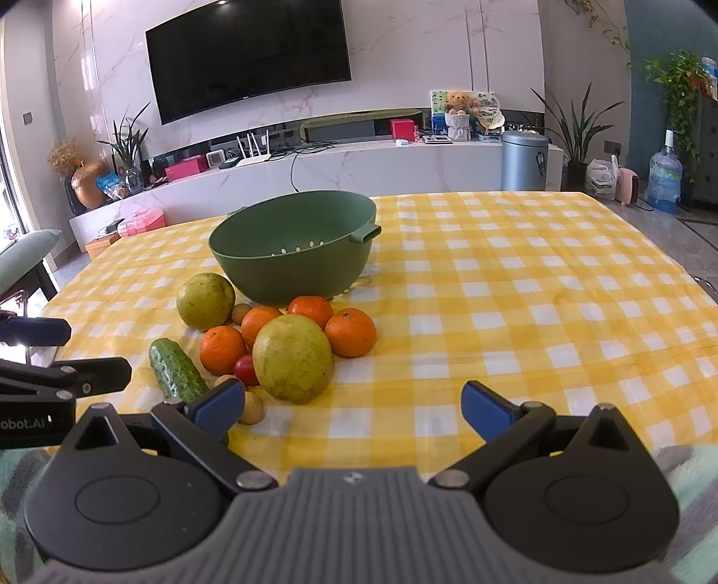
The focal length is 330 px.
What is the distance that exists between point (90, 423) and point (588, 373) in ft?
1.048

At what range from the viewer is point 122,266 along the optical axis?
541mm

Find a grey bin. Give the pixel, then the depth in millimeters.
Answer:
(523,160), 1368 millimeters

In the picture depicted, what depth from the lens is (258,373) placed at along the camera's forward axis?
237 millimetres

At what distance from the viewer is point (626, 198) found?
1.528 m

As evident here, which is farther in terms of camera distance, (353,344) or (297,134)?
(297,134)

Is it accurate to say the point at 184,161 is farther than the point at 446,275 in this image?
Yes

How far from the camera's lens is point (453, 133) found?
5.421ft

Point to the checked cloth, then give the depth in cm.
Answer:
(539, 315), 30.2 cm

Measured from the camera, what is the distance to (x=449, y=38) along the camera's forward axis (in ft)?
4.627

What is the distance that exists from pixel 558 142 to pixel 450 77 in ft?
2.668

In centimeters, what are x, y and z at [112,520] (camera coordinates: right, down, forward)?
(-4.1, 3.7, 3.6)

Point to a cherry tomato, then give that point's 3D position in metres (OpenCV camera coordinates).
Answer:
(246,369), at (-0.090, 0.056, 0.265)

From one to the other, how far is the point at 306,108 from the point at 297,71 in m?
0.249

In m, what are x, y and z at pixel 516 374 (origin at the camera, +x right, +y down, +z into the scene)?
(0.132, 0.059, 0.249)

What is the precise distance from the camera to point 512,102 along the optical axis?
5.235ft

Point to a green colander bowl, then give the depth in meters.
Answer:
[292,274], 0.306 meters

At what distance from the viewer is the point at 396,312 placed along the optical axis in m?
0.335

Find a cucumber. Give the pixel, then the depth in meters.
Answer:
(177, 371), 0.246 meters

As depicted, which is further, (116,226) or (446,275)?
(116,226)

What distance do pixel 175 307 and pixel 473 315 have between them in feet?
1.172

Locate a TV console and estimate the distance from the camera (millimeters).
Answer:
(359,162), 1661 millimeters

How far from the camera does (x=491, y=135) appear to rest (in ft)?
5.375
